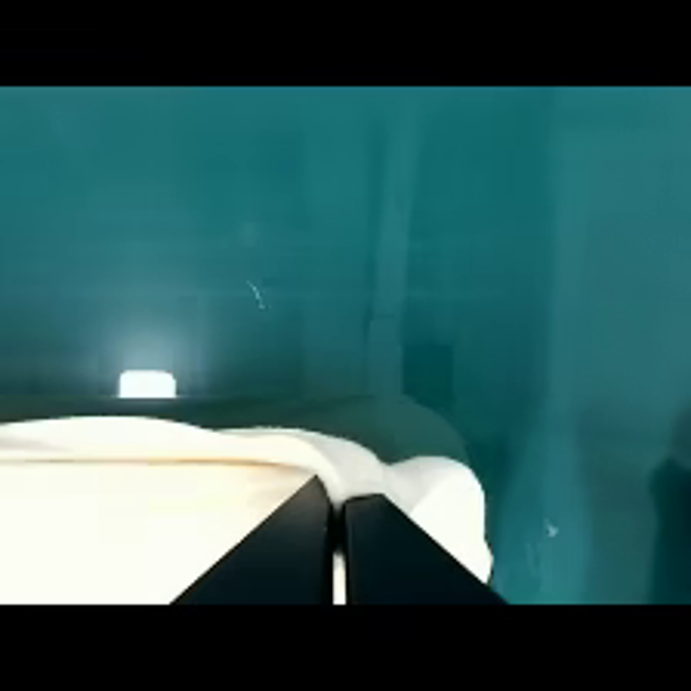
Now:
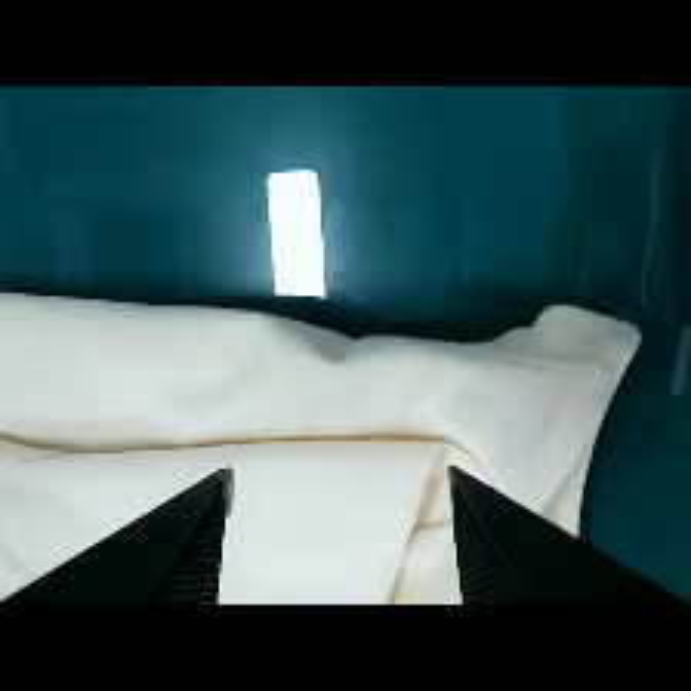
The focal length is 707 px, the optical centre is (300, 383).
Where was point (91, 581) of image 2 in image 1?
on the gripper
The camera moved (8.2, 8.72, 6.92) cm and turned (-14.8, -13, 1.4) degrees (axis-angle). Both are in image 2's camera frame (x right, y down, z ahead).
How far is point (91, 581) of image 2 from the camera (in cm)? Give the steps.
Match in image 1: it moves with the camera, so can't triangulate
Estimated depth ≈ 11.1 cm
